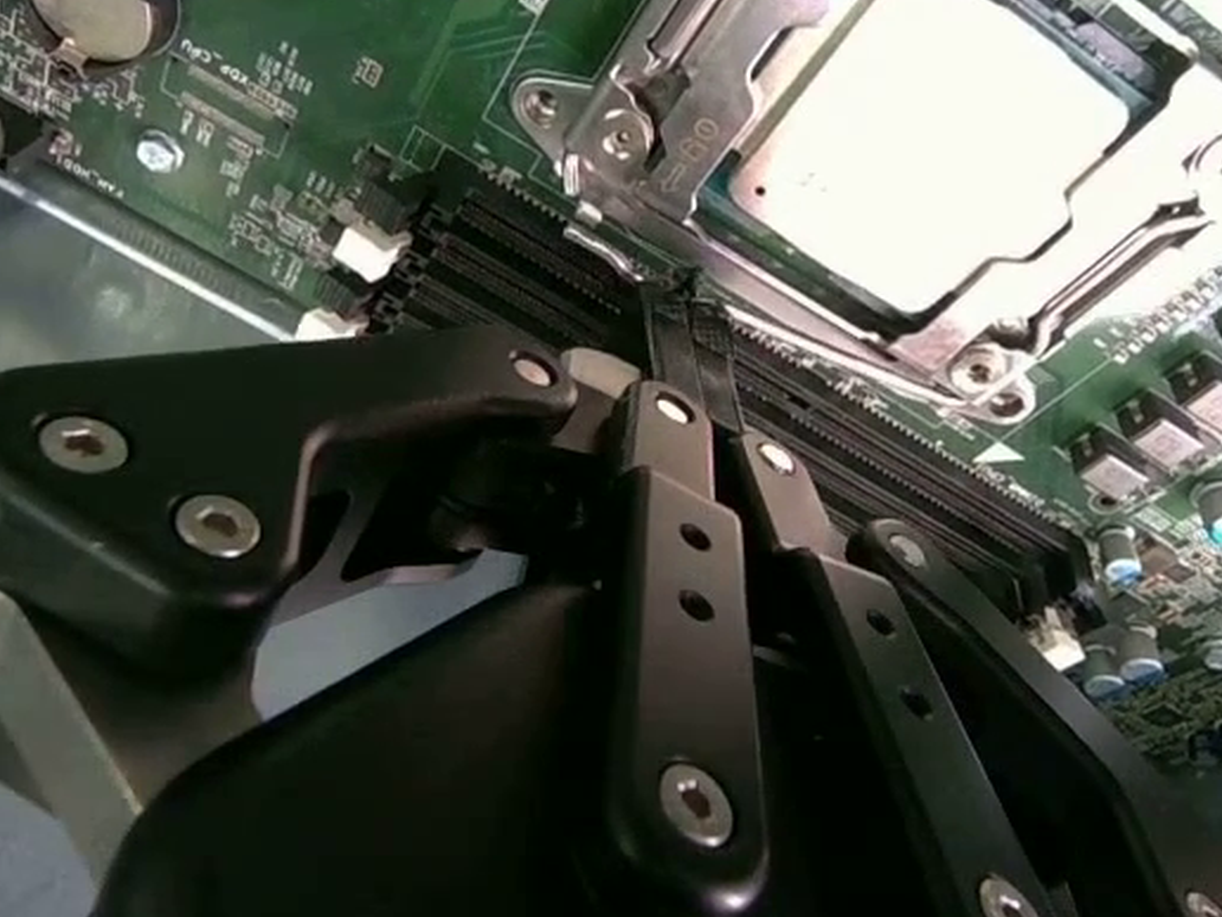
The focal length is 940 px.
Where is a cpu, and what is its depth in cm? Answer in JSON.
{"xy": [953, 98], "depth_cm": 12.4}
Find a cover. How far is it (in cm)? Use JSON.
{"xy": [1204, 126], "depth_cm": 12.1}
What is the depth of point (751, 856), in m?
0.062
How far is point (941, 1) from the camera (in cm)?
11.6
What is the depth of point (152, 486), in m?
0.072
